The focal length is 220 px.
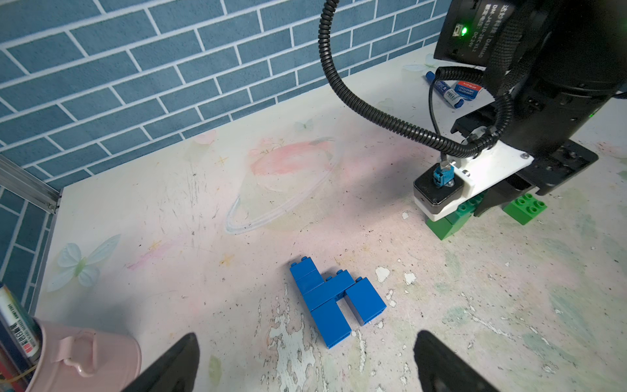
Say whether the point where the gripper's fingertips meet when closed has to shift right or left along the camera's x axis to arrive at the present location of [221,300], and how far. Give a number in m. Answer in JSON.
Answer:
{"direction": "left", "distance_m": 0.117}

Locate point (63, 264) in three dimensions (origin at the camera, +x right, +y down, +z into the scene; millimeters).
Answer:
(-408, 84, 368)

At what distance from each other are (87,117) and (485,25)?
61.1 cm

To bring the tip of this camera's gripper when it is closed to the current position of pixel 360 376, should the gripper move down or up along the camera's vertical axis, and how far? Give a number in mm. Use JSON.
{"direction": "down", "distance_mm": 123}

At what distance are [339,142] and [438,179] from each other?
277 millimetres

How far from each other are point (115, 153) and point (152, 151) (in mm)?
71

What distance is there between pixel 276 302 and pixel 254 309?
1.19 inches

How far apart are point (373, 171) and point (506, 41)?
0.256m

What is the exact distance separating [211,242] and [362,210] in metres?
0.249

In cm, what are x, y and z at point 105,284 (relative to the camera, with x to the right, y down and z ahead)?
(-30.9, 10.7, 33.9)

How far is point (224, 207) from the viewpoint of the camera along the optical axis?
0.390m

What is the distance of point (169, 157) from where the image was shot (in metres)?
0.477

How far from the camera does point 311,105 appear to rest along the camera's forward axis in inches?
20.38

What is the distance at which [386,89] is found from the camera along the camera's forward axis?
0.521 m

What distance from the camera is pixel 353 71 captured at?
584 mm

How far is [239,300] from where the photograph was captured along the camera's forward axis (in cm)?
30.3

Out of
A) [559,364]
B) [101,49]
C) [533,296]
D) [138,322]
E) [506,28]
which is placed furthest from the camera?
[101,49]

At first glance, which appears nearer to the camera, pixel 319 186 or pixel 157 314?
pixel 157 314

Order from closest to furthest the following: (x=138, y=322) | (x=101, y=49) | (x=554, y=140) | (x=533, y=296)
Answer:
(x=554, y=140), (x=533, y=296), (x=138, y=322), (x=101, y=49)

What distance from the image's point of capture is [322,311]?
0.256 meters

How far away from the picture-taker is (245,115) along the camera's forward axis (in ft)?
1.799

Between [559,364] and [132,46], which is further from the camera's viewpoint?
[132,46]

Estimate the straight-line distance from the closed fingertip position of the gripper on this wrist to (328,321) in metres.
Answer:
0.171

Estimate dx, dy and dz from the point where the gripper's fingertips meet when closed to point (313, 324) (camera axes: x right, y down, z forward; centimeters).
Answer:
(0.9, 8.5, 18.2)

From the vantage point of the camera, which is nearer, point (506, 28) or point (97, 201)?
point (506, 28)

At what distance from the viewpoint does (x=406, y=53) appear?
610 millimetres

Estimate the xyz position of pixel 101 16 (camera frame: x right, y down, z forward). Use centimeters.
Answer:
(-32.2, -28.5, 34.8)
